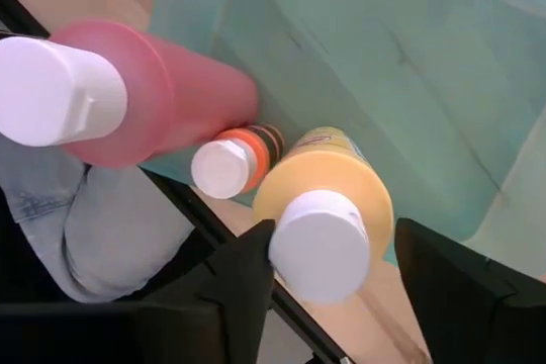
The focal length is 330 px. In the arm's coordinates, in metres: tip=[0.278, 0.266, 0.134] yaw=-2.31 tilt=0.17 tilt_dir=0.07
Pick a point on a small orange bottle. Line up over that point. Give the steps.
Small orange bottle: pixel (238, 157)
Spot straight below the gripper: (343, 237)
Gap right in the image ≈ -0.048 m
Gap up in the image ≈ 0.018 m
Image right, in the arm's axes = (cos(yaw), sin(yaw)) = (cos(-2.31), sin(-2.31)) = (-0.674, -0.739)
Image up, in the arm's axes = (-sin(yaw), cos(yaw)) = (0.739, -0.674)
Move = gap right × image right + gap up × image up = -0.048 × (-0.674, -0.739) + 0.018 × (0.739, -0.674) = (0.046, 0.023) m
New position = tip + move = (0.278, 0.266) + (0.046, 0.023) = (0.324, 0.289) m
Distance to move = √(0.046² + 0.023²) = 0.051 m
Lined up to begin with (within 0.02 m)? 0.051 ≥ 0.02, so no
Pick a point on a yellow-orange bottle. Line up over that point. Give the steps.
Yellow-orange bottle: pixel (329, 182)
Spot straight below the gripper: (343, 237)
Gap right in the image ≈ -0.005 m
Gap up in the image ≈ 0.019 m
Image right, in the arm's axes = (cos(yaw), sin(yaw)) = (cos(-2.31), sin(-2.31)) = (-0.674, -0.739)
Image up, in the arm's axes = (-sin(yaw), cos(yaw)) = (0.739, -0.674)
Move = gap right × image right + gap up × image up = -0.005 × (-0.674, -0.739) + 0.019 × (0.739, -0.674) = (0.017, -0.009) m
New position = tip + move = (0.278, 0.266) + (0.017, -0.009) = (0.295, 0.257) m
Distance to move = √(0.017² + (-0.009)²) = 0.019 m
Lined up to begin with (within 0.02 m)? 0.019 < 0.02, so yes
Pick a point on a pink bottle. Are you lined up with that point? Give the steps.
Pink bottle: pixel (162, 96)
Spot straight below the gripper: (343, 237)
Gap right in the image ≈ -0.061 m
Gap up in the image ≈ 0.045 m
Image right, in the arm's axes = (cos(yaw), sin(yaw)) = (cos(-2.31), sin(-2.31)) = (-0.674, -0.739)
Image up, in the arm's axes = (-sin(yaw), cos(yaw)) = (0.739, -0.674)
Move = gap right × image right + gap up × image up = -0.061 × (-0.674, -0.739) + 0.045 × (0.739, -0.674) = (0.074, 0.015) m
New position = tip + move = (0.278, 0.266) + (0.074, 0.015) = (0.352, 0.281) m
Distance to move = √(0.074² + 0.015²) = 0.076 m
Lined up (within 0.02 m)? 0.076 ≥ 0.02, so no
